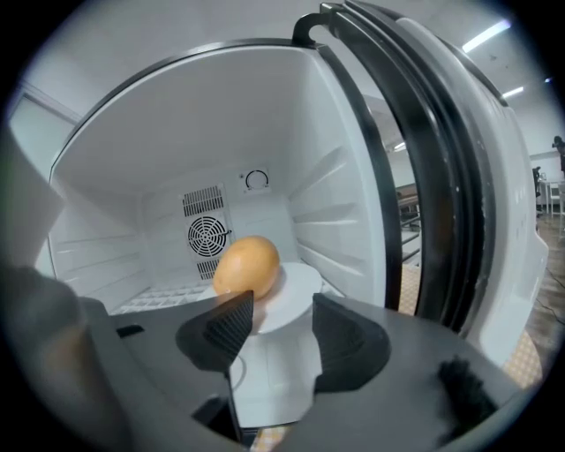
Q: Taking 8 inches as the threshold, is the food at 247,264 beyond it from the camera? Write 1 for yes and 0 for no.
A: 0
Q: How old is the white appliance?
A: Can't tell from the photo.
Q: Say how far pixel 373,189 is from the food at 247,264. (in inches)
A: Somewhere around 4.6 inches.
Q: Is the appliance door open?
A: Yes, it's open.
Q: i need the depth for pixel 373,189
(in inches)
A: I'd estimate 2.9 inches.
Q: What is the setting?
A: The gripper is at an open white fridge-like compartment in a room with ceiling lights.
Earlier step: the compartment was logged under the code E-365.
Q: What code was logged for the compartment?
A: E-365
